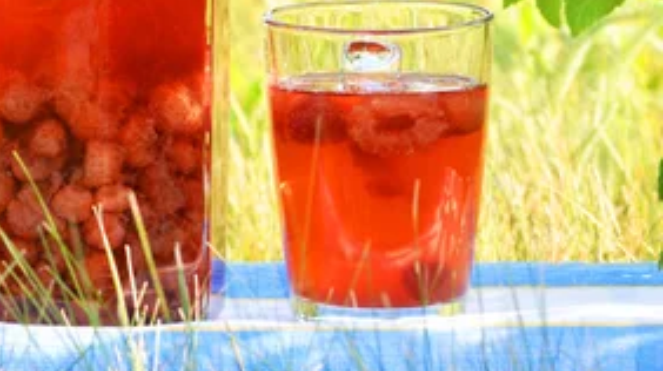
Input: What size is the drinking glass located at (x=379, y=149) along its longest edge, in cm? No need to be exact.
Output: Roughly 11 cm
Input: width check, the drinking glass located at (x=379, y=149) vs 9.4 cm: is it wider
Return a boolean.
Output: False
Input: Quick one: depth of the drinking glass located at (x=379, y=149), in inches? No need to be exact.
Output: Roughly 43 in
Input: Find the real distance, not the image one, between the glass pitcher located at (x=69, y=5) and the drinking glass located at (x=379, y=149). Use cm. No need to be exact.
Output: Roughly 12 cm
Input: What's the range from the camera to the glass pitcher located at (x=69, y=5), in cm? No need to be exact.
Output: Roughly 110 cm
